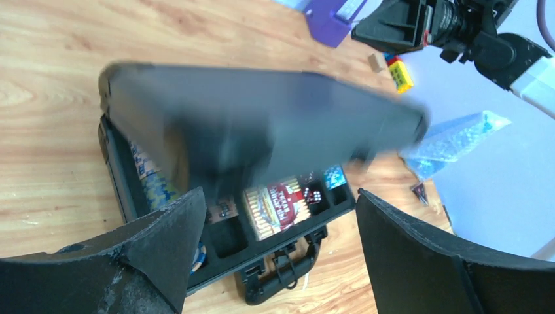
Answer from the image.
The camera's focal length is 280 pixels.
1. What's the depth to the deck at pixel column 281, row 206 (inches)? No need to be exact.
14 inches or so.
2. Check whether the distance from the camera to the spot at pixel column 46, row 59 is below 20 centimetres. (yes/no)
no
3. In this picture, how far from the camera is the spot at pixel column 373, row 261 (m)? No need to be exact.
The spot at pixel column 373, row 261 sits about 0.12 metres away.
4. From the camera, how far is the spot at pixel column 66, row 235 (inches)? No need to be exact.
It's roughly 11 inches from the lens.
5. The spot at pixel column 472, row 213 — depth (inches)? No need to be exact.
Roughly 31 inches.
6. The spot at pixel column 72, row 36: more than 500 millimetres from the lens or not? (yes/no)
no
